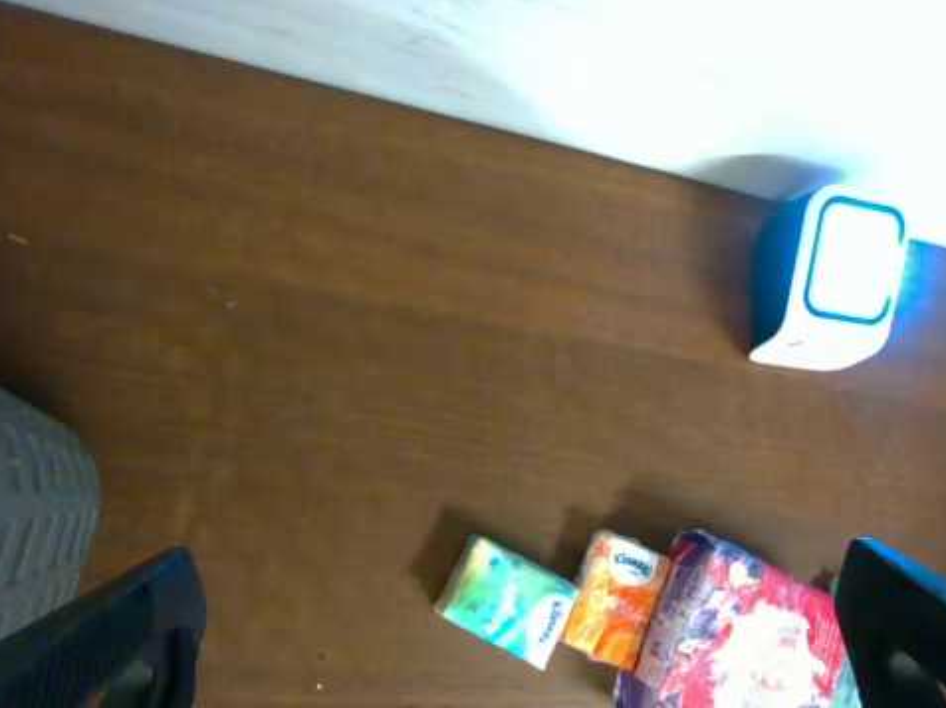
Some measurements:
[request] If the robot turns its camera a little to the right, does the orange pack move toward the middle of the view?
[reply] Yes.
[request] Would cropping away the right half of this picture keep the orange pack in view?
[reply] No.
